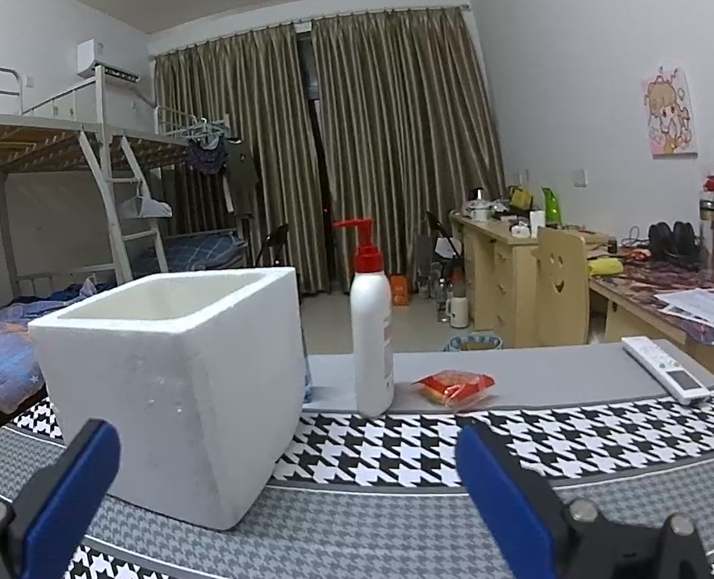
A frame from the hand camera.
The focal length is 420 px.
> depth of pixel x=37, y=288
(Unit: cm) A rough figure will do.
207
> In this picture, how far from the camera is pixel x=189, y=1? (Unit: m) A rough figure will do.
3.00
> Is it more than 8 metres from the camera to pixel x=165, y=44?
No
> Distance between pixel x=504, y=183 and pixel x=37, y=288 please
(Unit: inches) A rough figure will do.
149
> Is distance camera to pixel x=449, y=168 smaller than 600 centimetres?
Yes
